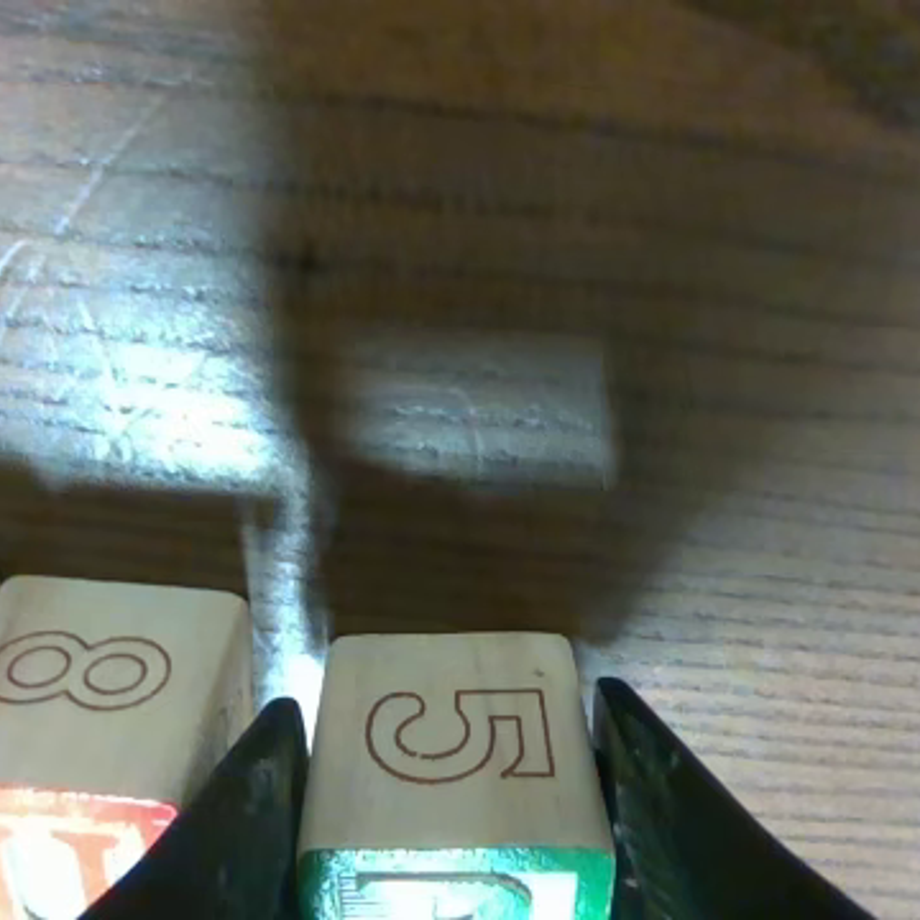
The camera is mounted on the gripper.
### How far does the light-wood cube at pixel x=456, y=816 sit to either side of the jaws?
Lining my fingers up with the light-wood cube at pixel x=456, y=816 takes a sideways move of 0.3 cm to the right.

